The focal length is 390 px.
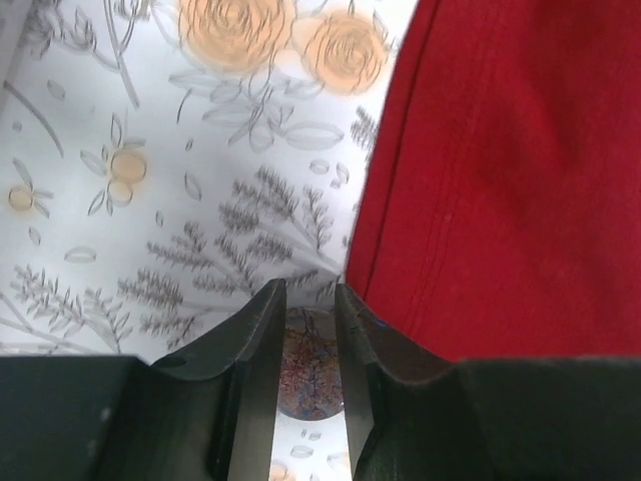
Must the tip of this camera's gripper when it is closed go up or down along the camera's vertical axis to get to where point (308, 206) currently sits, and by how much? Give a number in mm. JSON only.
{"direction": "up", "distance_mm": 32}

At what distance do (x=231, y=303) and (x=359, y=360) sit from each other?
0.083 m

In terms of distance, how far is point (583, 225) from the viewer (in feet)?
0.458

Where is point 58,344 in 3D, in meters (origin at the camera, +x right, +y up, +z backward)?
(-0.101, -0.040, -0.154)

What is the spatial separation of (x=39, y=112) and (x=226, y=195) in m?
0.072

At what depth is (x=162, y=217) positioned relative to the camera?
0.146 metres

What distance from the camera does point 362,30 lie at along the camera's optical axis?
135 millimetres

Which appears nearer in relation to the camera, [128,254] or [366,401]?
[366,401]

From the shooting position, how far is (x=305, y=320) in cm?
15.2

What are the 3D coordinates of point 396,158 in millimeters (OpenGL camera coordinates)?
(30, 31, -142)

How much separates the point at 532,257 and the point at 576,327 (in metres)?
0.034

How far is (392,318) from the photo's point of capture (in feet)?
0.493

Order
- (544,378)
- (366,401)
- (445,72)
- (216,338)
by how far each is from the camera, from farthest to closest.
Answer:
(445,72) → (216,338) → (366,401) → (544,378)

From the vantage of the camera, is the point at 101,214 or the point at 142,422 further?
the point at 101,214

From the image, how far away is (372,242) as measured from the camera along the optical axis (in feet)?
0.481

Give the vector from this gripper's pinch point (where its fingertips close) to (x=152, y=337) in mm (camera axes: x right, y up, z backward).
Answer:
(-62, -19, -5)

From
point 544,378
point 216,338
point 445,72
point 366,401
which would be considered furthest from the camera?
point 445,72

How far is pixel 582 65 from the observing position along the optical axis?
130 mm

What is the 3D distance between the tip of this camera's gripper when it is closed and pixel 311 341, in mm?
19

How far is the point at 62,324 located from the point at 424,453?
0.154 metres

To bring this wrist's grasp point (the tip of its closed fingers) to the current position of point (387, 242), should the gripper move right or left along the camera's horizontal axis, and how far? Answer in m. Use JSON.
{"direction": "right", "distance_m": 0.029}

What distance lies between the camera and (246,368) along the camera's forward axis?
0.071 meters

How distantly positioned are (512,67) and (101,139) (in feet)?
0.482

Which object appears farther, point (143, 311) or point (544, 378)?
point (143, 311)

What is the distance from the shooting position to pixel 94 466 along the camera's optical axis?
0.029 meters

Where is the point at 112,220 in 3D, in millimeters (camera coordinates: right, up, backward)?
(-75, 9, -146)

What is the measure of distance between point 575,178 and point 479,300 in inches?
2.13
